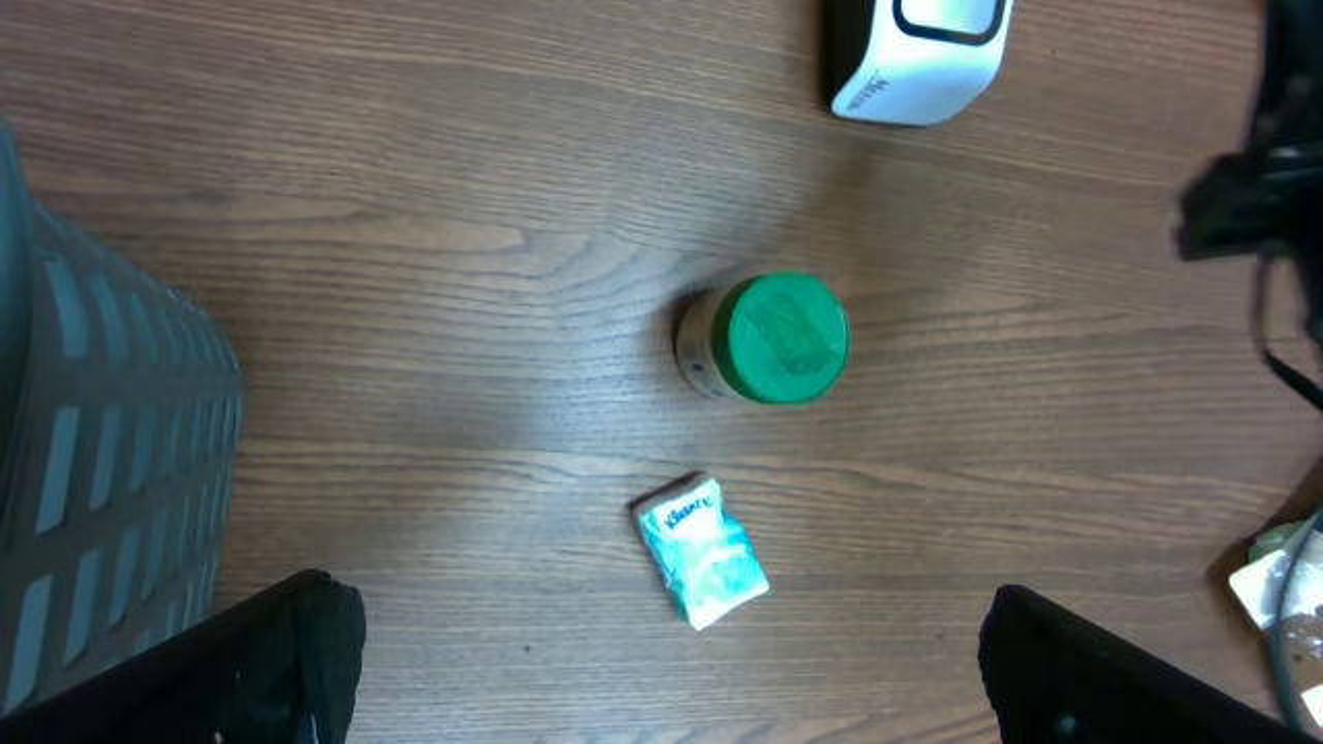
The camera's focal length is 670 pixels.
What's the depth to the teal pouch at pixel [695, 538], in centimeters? In camera coordinates, the teal pouch at pixel [695, 538] has a depth of 36.9 cm.
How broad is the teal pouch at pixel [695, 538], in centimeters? The teal pouch at pixel [695, 538] is roughly 5.0 cm across.
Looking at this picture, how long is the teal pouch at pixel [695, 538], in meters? Measured along its longest side, the teal pouch at pixel [695, 538] is about 0.077 m.
